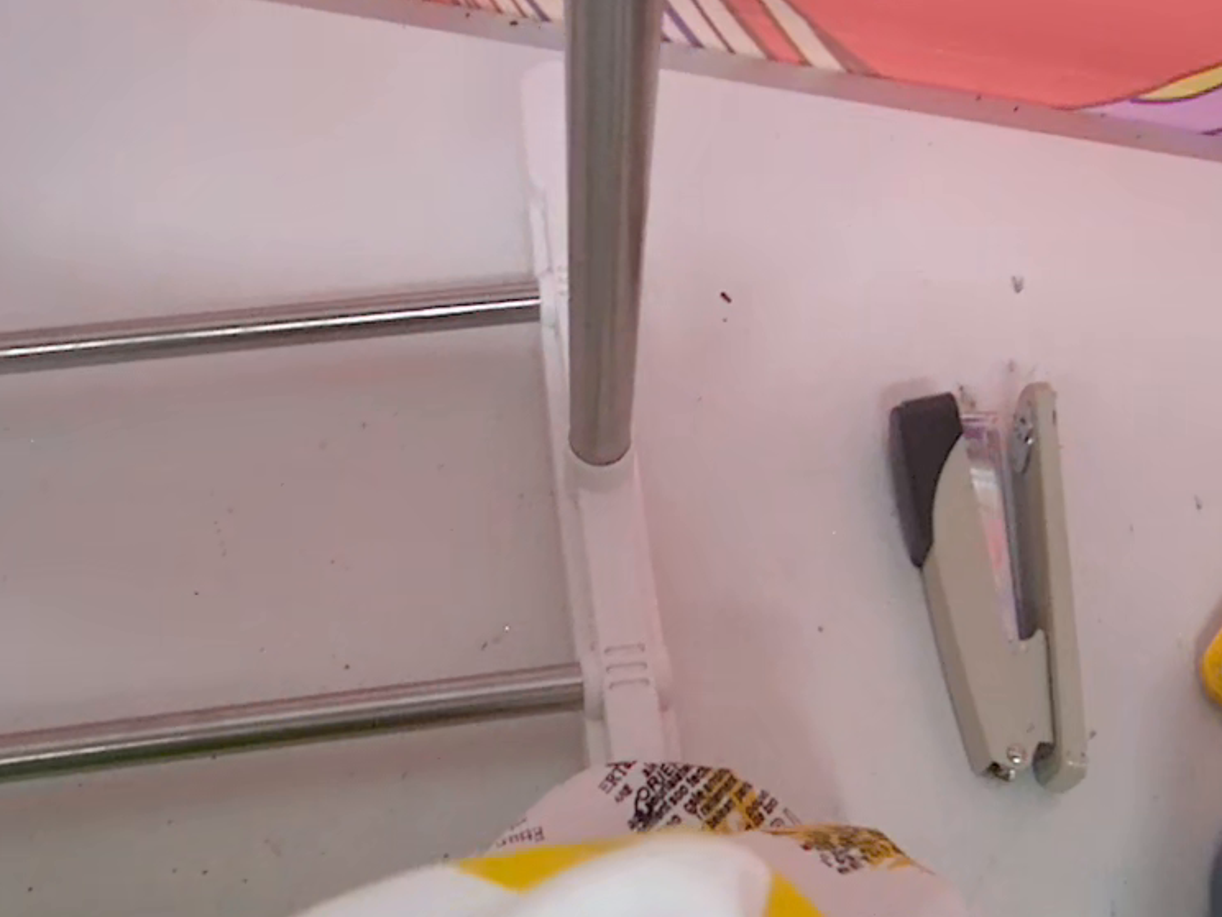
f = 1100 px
- I'm about to grab the grey stapler at column 973, row 470. How wide is it?
- 0.053 meters.
- Report the longest visible dimension of the grey stapler at column 973, row 470.
- 0.142 meters.
